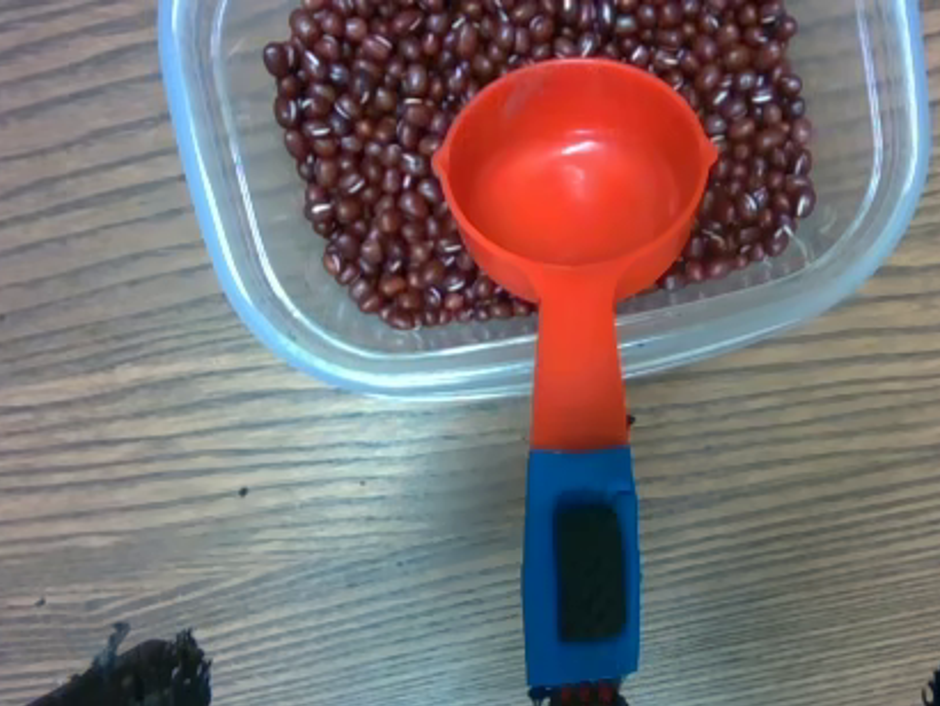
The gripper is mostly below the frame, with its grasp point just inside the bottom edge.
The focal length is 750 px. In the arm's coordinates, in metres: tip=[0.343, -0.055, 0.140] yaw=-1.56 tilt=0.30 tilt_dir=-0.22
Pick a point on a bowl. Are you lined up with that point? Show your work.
Bowl: pixel (858, 60)
Going straight down, the gripper lands at: (555, 550)
Offset right in the image ≈ 0.071 m
Offset up in the image ≈ 0.103 m
Image right, in the arm's axes = (cos(yaw), sin(yaw)) = (cos(-1.56), sin(-1.56)) = (0.011, -1.000)
Image up, in the arm's axes = (-sin(yaw), cos(yaw)) = (1.000, 0.011)
Move = offset right · image right + offset up · image up = 0.071 · (0.011, -1.000) + 0.103 · (1.000, 0.011) = (0.104, -0.070) m
Target = tip + move = (0.343, -0.055) + (0.104, -0.070) = (0.447, -0.125) m
Length of the move = √(0.104² + (-0.070)²) = 0.125 m
Lined up (within 0.02 m)? 0.125 ≥ 0.02, so no
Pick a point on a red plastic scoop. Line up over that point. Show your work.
Red plastic scoop: pixel (572, 161)
Going straight down, the gripper lands at: (555, 550)
Offset right in the image ≈ 0.007 m
Offset up in the image ≈ 0.086 m
Image right, in the arm's axes = (cos(yaw), sin(yaw)) = (cos(-1.56), sin(-1.56)) = (0.011, -1.000)
Image up, in the arm's axes = (-sin(yaw), cos(yaw)) = (1.000, 0.011)
Move = offset right · image right + offset up · image up = 0.007 · (0.011, -1.000) + 0.086 · (1.000, 0.011) = (0.086, -0.006) m
Target = tip + move = (0.343, -0.055) + (0.086, -0.006) = (0.429, -0.061) m
Length of the move = √(0.086² + (-0.006)²) = 0.086 m
Lined up before the move (within 0.02 m)? 0.086 ≥ 0.02, so no
